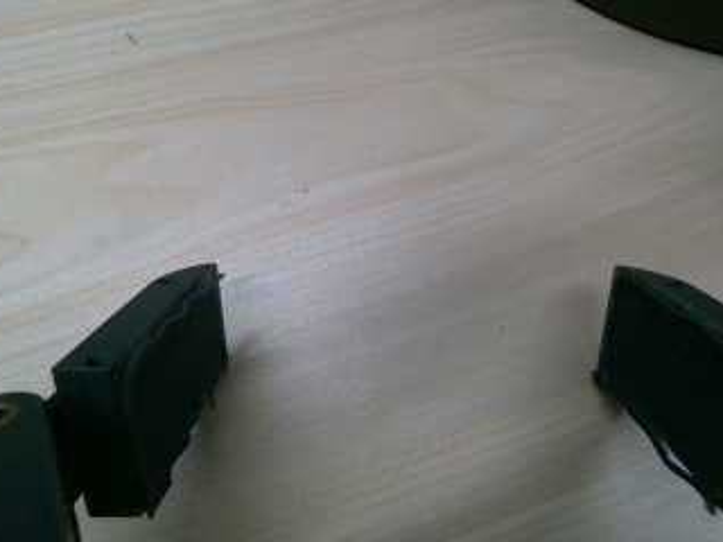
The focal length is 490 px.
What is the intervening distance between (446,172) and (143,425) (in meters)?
0.095

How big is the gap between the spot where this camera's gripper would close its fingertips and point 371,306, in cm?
1.0

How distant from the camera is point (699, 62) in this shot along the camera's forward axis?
0.147m

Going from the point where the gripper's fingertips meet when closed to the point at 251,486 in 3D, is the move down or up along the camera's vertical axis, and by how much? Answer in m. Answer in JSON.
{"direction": "down", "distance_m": 0.035}

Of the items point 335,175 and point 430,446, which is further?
point 335,175

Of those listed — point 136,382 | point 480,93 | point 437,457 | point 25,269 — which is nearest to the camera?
point 136,382

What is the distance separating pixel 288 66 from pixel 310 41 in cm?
1.3

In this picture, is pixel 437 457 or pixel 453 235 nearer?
pixel 437 457

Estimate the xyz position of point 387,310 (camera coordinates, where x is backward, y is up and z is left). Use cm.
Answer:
(-11.3, -0.9, -0.6)

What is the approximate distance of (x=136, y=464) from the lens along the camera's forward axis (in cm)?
6.4

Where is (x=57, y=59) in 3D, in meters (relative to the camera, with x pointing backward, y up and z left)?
(-0.152, 0.065, 0.094)

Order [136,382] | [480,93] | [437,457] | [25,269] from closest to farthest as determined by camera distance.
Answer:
[136,382] < [437,457] < [25,269] < [480,93]

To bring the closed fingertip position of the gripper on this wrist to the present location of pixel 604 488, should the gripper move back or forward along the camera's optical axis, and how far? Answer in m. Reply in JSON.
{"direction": "back", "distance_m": 0.019}

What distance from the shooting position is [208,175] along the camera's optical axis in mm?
131

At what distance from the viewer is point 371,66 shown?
0.487ft

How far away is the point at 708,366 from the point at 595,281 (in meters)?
0.050

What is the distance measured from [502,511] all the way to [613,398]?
34 millimetres

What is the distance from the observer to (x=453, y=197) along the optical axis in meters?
0.126

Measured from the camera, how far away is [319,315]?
4.42 inches

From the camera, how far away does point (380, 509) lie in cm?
9.4

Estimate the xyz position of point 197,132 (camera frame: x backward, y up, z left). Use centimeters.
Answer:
(-13.8, 3.9, 4.6)

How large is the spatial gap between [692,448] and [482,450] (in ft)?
0.127

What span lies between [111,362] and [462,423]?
0.068 metres

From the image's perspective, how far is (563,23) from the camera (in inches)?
6.14

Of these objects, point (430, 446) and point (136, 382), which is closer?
point (136, 382)

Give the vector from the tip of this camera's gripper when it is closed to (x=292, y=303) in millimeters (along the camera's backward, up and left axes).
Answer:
(-1, 0, 28)

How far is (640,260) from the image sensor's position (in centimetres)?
11.7
